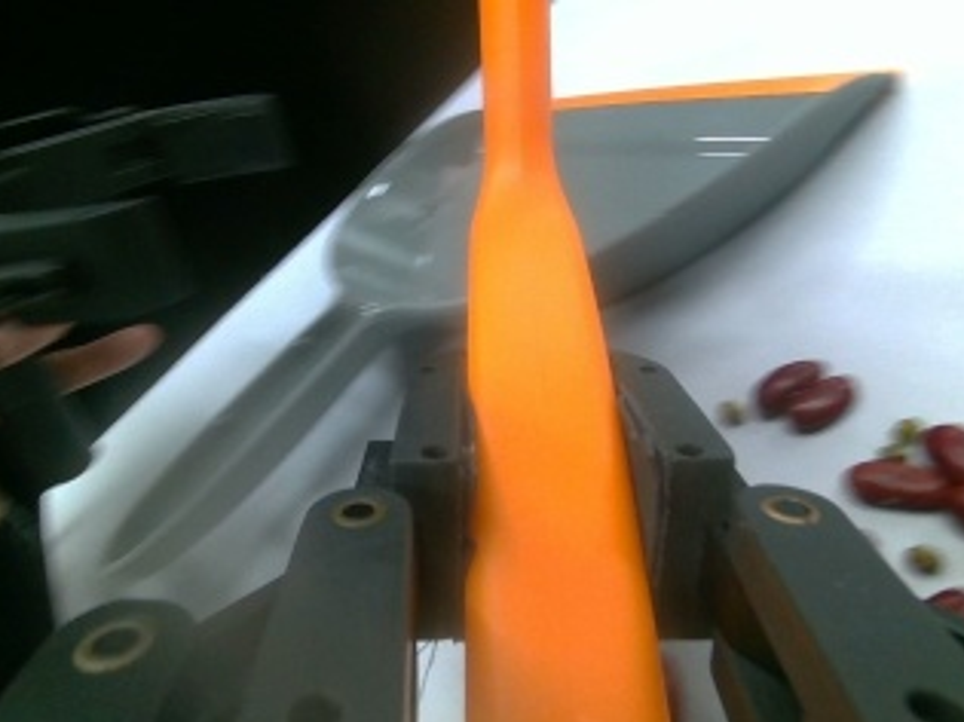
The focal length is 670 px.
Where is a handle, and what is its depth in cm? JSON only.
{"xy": [234, 454], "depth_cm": 18.9}
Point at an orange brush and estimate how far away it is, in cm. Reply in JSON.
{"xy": [561, 665], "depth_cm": 6.7}
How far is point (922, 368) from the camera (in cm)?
13.3
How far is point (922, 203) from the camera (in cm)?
16.0
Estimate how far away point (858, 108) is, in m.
0.185
